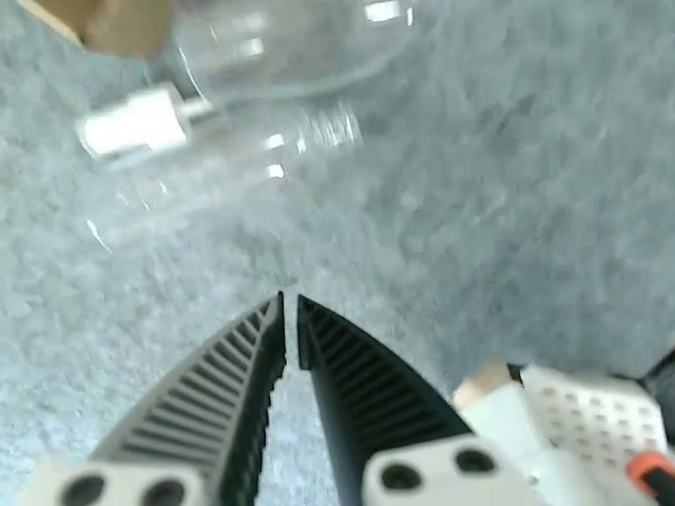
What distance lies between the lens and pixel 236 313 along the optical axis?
0.239 meters

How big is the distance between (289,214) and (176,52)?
0.275 ft

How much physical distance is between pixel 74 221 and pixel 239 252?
0.083 meters

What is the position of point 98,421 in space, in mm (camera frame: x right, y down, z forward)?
(-133, 92, 268)

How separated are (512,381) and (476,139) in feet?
0.368

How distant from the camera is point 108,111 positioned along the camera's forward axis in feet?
0.704

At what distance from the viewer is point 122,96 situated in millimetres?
213

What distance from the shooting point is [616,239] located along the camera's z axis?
0.687 feet

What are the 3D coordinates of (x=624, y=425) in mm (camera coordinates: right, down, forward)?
(133, 77, 219)

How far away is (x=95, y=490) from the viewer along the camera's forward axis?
0.070 meters

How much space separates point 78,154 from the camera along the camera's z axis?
0.223 meters

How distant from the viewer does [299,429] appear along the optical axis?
25.5 cm

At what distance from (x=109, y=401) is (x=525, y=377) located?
0.716ft

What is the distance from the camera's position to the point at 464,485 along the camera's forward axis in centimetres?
6.9

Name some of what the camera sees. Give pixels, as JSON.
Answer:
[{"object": "box", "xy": [100, 19]}]
